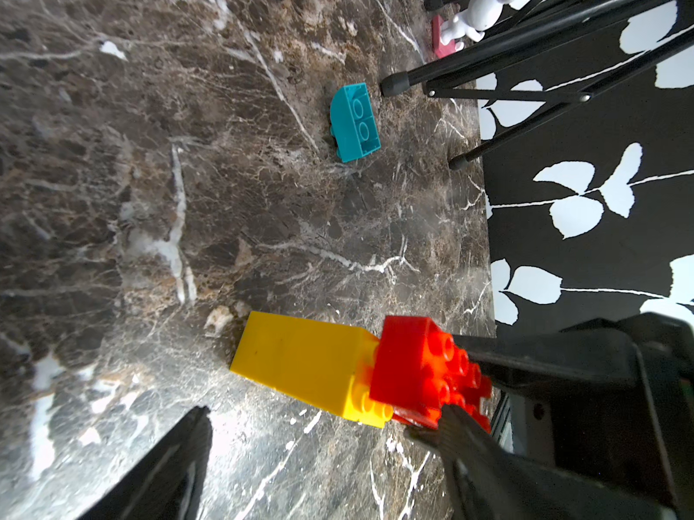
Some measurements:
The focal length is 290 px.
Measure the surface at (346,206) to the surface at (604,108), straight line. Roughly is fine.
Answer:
619 mm
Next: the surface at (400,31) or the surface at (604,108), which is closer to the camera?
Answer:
the surface at (400,31)
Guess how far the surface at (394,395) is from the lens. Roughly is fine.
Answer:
105 mm
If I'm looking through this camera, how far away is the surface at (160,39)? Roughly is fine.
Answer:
127 mm
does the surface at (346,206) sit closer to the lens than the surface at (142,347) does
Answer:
nope
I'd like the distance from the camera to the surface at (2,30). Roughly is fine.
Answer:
86 mm
